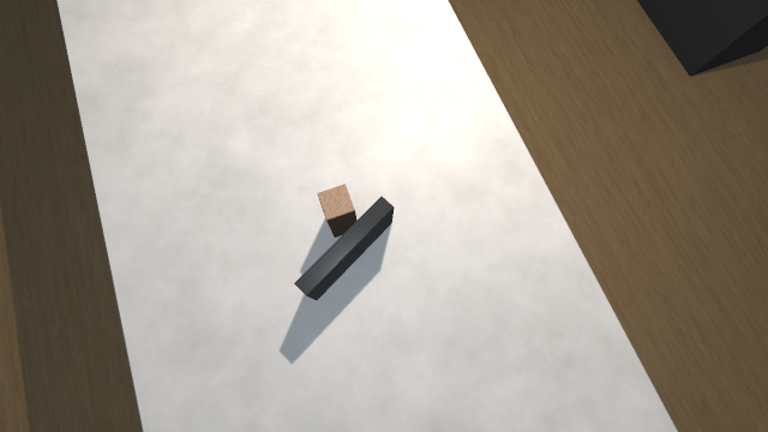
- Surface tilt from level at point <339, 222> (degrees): 89°
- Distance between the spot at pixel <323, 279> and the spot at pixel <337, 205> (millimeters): 71 mm
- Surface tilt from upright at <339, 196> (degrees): 90°
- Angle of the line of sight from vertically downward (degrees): 16°
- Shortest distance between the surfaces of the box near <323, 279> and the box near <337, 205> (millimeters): 5 mm
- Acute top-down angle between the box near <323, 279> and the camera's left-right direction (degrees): 47°
